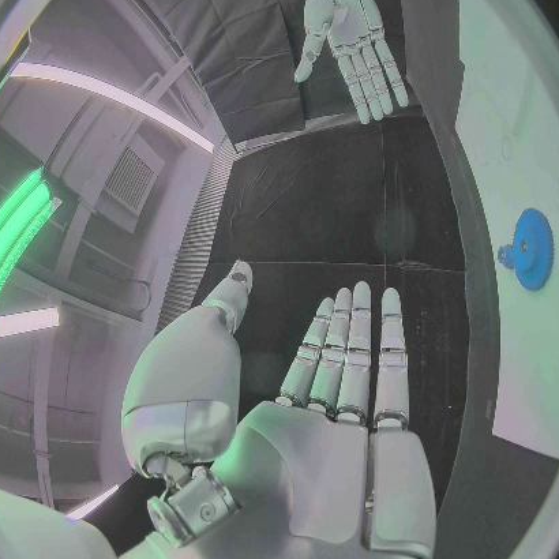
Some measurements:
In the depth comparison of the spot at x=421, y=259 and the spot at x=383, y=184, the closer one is the spot at x=421, y=259.
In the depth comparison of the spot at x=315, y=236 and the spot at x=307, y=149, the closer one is the spot at x=315, y=236.
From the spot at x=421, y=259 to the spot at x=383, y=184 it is three hundred fifty-two millimetres.
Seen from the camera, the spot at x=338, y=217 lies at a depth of seven hundred ninety-two millimetres.
